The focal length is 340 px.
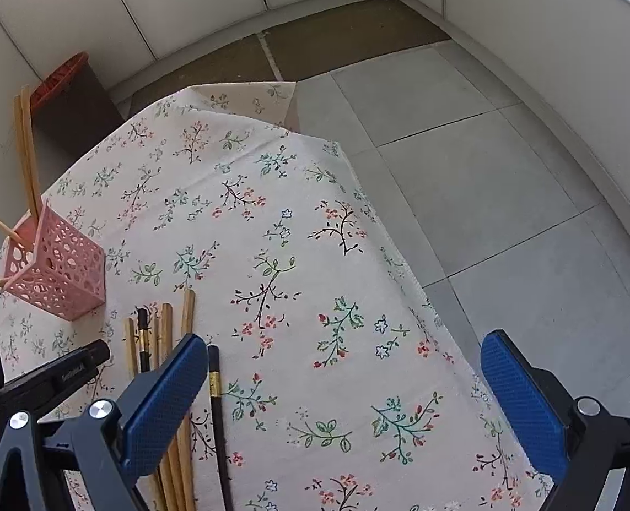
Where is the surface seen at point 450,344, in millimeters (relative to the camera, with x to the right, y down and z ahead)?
(109, 74, 256)

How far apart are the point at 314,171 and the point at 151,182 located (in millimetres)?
198

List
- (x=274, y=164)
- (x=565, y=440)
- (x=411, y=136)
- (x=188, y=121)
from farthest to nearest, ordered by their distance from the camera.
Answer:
(x=411, y=136) → (x=188, y=121) → (x=274, y=164) → (x=565, y=440)

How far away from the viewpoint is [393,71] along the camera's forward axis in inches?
28.96

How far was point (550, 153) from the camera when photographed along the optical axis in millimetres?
542

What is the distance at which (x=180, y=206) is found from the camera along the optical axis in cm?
33.2

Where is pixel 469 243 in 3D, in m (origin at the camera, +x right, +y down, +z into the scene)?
(0.250, -0.019, 0.513)

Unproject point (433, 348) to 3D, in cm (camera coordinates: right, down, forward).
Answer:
(8.3, 6.7, 22.4)

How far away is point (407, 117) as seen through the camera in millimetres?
660

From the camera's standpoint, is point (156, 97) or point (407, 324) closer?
point (407, 324)

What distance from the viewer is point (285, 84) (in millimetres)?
476

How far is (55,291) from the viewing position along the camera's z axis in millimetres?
257

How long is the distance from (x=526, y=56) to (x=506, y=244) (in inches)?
15.09

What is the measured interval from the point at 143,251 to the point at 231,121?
0.173 meters

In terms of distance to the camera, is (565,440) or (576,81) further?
(576,81)

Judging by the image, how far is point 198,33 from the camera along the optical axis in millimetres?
890

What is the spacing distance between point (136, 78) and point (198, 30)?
280 mm

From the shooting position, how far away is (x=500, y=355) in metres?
0.091

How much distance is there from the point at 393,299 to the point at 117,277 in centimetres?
27.6

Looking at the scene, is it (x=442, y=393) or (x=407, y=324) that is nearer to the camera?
(x=442, y=393)

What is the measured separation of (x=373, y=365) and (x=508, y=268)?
1.225 feet

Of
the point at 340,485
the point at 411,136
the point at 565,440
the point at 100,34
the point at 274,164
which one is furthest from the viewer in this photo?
the point at 100,34

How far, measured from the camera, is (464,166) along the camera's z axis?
1.890 ft
